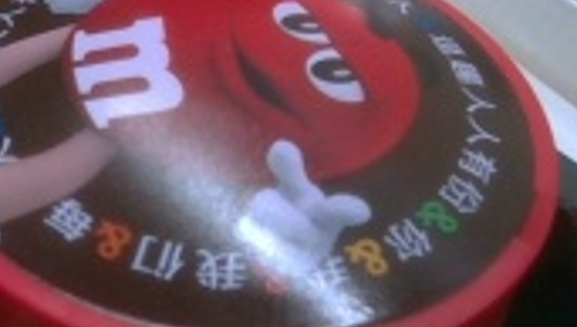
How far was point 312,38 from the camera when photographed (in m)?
0.09

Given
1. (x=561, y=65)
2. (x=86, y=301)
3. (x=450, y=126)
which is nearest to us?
(x=86, y=301)

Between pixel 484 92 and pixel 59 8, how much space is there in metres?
0.05

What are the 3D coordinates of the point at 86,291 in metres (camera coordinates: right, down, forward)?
(-0.017, 0.011, 0.059)

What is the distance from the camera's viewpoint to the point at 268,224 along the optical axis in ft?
0.22

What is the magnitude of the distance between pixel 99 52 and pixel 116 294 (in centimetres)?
3.1

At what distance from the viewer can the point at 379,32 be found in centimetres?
9.2

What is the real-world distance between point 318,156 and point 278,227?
10 mm

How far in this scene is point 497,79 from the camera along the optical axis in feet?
0.30

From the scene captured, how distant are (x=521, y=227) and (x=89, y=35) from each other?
49mm

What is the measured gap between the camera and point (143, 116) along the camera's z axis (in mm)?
74

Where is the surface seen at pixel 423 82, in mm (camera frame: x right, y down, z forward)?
(15, -9, 87)

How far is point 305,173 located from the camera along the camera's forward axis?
73 millimetres

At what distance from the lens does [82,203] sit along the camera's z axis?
65mm

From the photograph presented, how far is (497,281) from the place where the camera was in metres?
0.07

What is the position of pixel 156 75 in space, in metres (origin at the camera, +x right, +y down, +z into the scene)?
(-0.014, -0.010, 0.078)

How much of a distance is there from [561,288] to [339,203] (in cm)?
2.9

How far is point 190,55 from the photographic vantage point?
82mm

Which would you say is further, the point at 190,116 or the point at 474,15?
the point at 474,15

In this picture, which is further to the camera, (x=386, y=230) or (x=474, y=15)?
(x=474, y=15)

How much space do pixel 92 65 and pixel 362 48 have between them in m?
0.03

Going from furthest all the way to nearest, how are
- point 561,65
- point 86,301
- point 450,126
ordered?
point 561,65, point 450,126, point 86,301

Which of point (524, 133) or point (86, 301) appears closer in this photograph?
point (86, 301)
